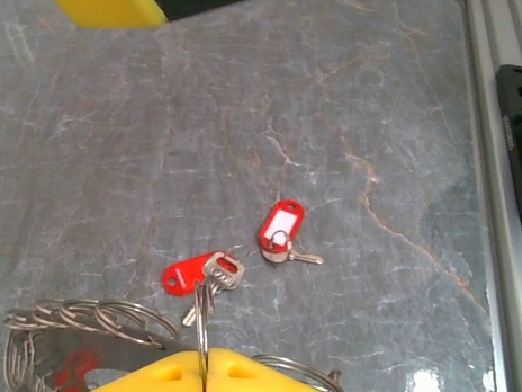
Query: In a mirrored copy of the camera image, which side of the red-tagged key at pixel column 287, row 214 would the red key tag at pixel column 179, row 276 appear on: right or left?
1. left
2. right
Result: 2
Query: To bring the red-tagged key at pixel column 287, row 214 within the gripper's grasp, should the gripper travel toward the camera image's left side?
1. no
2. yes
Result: 1
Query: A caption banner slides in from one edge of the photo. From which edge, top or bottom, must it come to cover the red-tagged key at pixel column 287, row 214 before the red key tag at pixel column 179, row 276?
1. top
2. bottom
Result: 1
